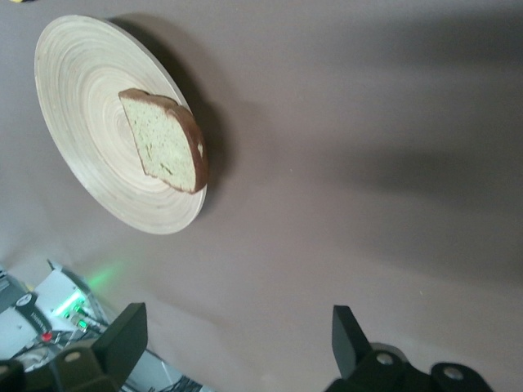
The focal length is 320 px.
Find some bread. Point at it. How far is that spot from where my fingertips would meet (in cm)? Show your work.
Where the fingertips would meet: pixel (242, 312), depth ≈ 16.4 cm
Bread: pixel (169, 143), depth ≈ 35.4 cm
Ahead = object depth - fingertip depth = 35.4 - 16.4 = 19.0 cm
Right of the fingertips ≈ -9.5 cm
Down from the fingertips ≈ -12.0 cm
Distance = √(ahead² + right² + down²) = √(19.0² + (-9.5)² + (-12.0)²) = 24.4 cm
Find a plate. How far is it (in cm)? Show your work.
Location: (87, 60)
Edge pixels: (54, 20), (186, 225)
Apparent size = √((186 - 54)² + (225 - 20)²) = 244 px
Physical size ≈ 29.1 cm
Distance = focal length × physical size / apparent size = 320 × 29.1 / 244 = 38.2 cm
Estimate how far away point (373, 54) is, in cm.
26.4
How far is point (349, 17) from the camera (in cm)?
25.9
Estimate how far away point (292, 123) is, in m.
0.333
